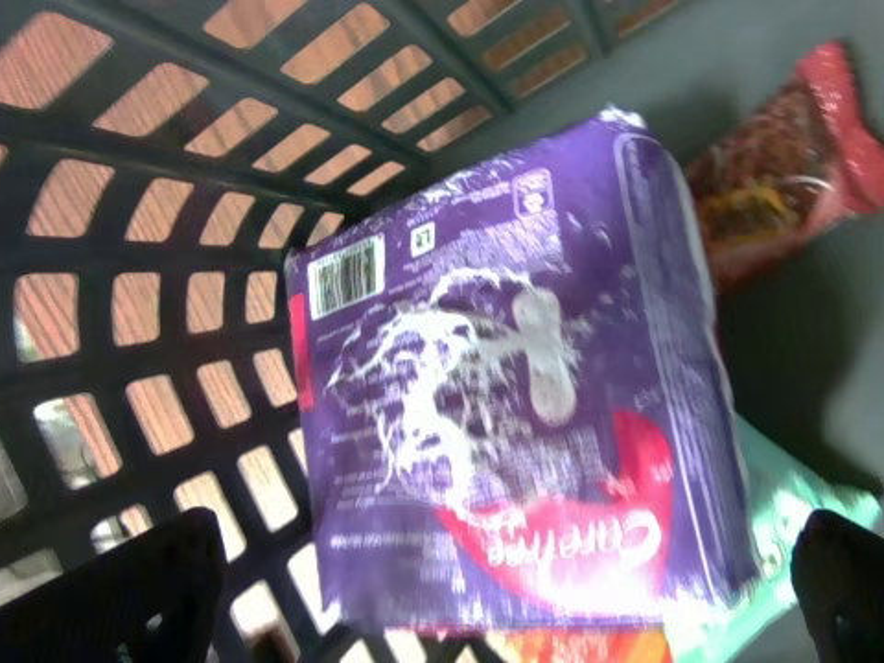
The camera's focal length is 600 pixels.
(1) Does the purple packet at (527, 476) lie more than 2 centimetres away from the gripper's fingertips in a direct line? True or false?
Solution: True
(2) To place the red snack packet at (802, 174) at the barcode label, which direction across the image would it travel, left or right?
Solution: Left
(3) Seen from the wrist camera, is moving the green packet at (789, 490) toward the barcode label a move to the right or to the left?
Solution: Left
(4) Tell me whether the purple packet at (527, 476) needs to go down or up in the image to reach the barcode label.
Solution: Up
